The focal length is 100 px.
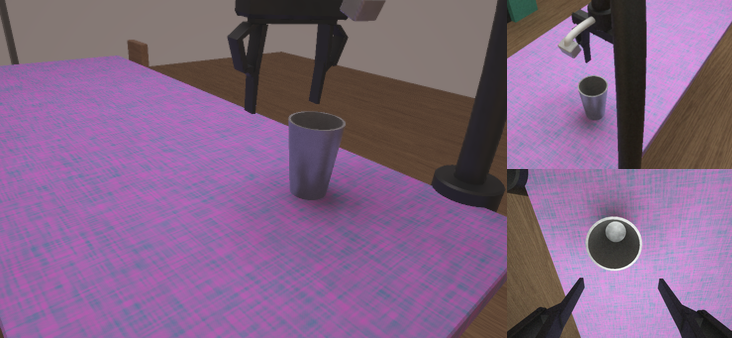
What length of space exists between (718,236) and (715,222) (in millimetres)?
35

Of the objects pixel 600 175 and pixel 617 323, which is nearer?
pixel 600 175

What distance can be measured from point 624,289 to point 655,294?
8.8cm

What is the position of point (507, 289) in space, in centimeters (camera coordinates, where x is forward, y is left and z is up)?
(140.0, 151.7, -49.4)

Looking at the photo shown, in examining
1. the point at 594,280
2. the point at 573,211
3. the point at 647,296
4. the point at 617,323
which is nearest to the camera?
the point at 573,211

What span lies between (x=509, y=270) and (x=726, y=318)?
1967 millimetres

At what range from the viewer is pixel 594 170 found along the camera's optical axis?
18.2 centimetres

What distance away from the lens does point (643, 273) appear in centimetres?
26.4

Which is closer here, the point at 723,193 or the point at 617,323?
the point at 723,193

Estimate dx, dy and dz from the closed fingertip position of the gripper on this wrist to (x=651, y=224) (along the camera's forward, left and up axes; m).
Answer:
(0.072, -0.066, 0.103)

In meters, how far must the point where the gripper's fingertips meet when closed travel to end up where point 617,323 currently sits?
0.27

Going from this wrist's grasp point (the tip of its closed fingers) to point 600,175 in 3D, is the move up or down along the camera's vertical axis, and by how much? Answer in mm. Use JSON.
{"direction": "up", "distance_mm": 183}

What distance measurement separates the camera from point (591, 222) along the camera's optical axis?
0.706 feet

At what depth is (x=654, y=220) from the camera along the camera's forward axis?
0.21 meters

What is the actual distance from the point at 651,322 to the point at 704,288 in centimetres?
19.0

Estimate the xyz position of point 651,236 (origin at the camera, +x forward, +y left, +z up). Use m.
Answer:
(0.228, -0.070, 0.037)

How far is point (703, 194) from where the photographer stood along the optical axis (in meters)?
0.20

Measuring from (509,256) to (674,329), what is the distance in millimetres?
1729

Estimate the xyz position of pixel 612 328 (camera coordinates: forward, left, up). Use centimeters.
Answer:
(34.4, 2.5, -25.1)

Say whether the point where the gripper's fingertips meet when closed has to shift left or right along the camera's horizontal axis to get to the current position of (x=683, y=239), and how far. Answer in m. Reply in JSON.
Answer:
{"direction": "right", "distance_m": 0.141}

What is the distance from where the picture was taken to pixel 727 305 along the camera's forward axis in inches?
12.17

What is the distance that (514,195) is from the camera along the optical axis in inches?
38.55

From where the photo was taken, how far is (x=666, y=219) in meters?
0.21

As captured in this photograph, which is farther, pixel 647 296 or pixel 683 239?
pixel 647 296

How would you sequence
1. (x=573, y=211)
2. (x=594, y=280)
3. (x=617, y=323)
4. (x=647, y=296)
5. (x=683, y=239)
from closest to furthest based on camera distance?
1. (x=573, y=211)
2. (x=683, y=239)
3. (x=594, y=280)
4. (x=647, y=296)
5. (x=617, y=323)

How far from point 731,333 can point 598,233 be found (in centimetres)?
17.2

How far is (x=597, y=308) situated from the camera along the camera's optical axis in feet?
1.01
